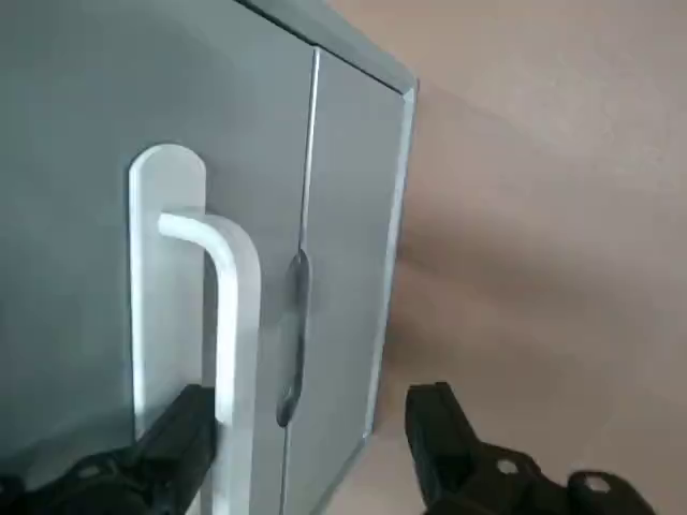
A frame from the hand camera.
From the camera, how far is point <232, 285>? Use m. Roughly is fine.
0.12m
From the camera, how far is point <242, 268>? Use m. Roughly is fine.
0.12m
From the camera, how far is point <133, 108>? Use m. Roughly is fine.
0.12m
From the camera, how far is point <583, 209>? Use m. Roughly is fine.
0.31m
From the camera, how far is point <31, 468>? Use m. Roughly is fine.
0.11m
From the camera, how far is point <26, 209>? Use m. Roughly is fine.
0.10m
